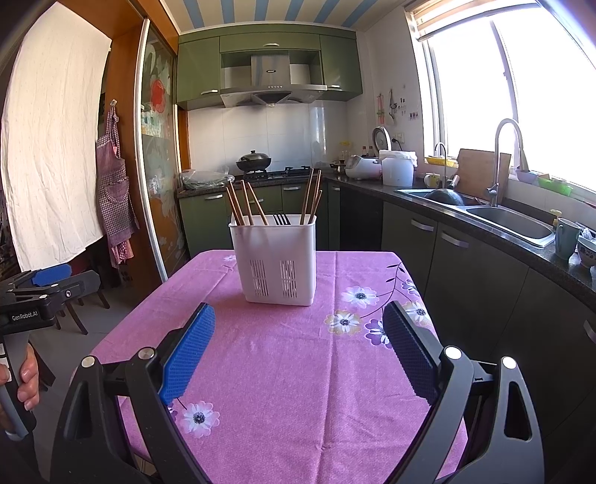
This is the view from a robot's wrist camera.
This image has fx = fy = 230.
### what's the real distance the black lidded wok at pixel (254, 161) to pixel (224, 252)
Say it as you would aloud.
one hundred forty-two centimetres

### what's the real distance the pink floral tablecloth at pixel (283, 365) to the steel extractor hood at pixel (271, 88)
Say it as you would aloud.
two hundred centimetres

### what's the real distance pixel (277, 188) to pixel (383, 260)
Say it as you would aloud.
one hundred forty-two centimetres

### what's the real distance pixel (351, 350) to pixel (197, 175)
Say it as you would aloud.
one hundred ninety centimetres

### what's the real distance pixel (429, 69) to pixel (336, 141)
Say it as you would aloud.
one hundred thirty-three centimetres

